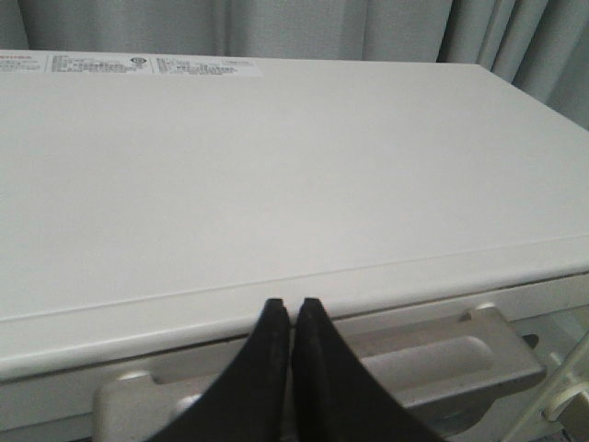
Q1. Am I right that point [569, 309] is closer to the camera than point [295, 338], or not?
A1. No

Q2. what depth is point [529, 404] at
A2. Approx. 0.250 metres

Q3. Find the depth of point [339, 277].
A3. Approx. 0.139 metres

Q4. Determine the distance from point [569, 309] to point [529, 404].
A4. Approx. 0.094 metres

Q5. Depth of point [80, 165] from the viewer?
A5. Approx. 0.176 metres

